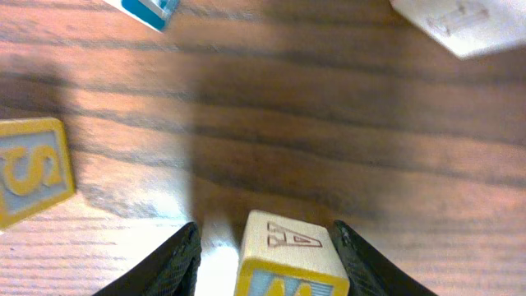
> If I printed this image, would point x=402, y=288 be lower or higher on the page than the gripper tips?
Point x=402, y=288 is lower in the image.
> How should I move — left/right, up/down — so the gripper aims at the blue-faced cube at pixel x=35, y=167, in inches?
About 2.8 inches left and 1.2 inches up.
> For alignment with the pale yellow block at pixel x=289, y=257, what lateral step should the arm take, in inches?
0.3 inches right, more or less.
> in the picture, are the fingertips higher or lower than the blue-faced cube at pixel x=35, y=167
The fingertips are lower in the picture.
